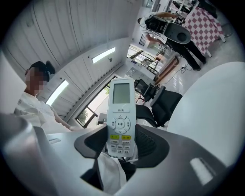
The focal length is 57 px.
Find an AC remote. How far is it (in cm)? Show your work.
Location: (121, 111)
Endpoints: (106, 117), (136, 118)
Size in pixels = sqrt((136 - 106)^2 + (118 - 117)^2) = 30 px
Physical size ≈ 5.2 cm
Distance from the camera = focal length * physical size / size in pixels = 57 * 5.2 / 30 = 9.9 cm
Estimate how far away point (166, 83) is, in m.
1.971
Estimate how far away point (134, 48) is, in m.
4.969
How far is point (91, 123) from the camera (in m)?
2.636
